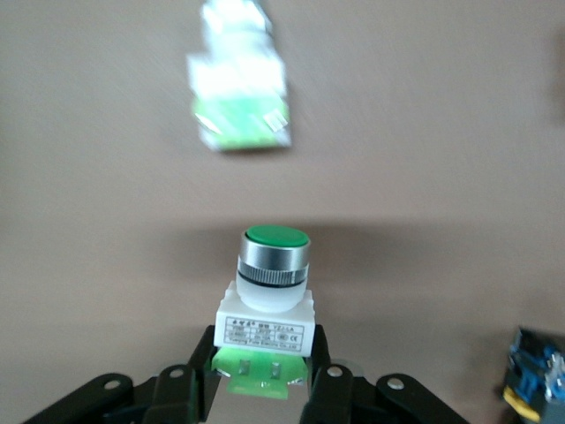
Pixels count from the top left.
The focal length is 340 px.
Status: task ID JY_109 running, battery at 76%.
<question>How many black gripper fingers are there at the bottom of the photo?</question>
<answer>There are two black gripper fingers.</answer>
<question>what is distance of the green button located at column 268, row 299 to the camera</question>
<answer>13cm</answer>
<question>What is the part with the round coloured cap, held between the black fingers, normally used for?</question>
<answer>It looks like a push button switch, which is pressed to control a machine or an electrical circuit.</answer>
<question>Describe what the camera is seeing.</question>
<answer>A black gripper holds a push button switch with a green top, a silver ring and a white and green body over a plain greyish-beige surface. A similar white and green item, blurred and shiny as if wrapped in clear plastic, lies further up. Part of a dark object with blue and yellow parts shows at the right edge.</answer>
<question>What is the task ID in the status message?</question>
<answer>The task ID is JY_109.</answer>
